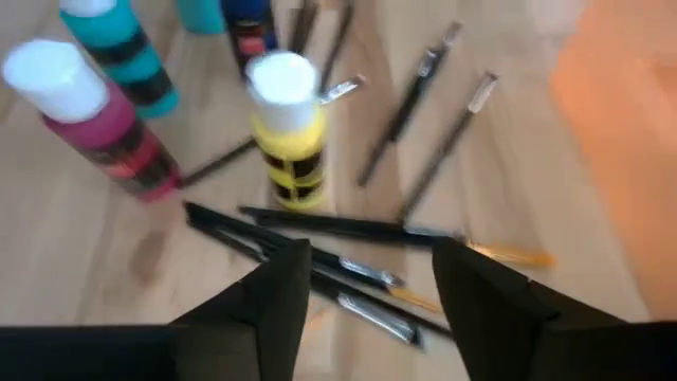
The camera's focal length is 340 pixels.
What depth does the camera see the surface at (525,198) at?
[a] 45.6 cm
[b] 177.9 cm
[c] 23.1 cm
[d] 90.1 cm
[c] 23.1 cm
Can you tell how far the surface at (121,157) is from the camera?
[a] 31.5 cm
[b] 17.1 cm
[b] 17.1 cm
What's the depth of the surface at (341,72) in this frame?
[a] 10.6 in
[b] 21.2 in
[a] 10.6 in
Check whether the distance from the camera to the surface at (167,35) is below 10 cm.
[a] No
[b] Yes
[a] No
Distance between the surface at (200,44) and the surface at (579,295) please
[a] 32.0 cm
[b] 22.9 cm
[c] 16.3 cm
[a] 32.0 cm
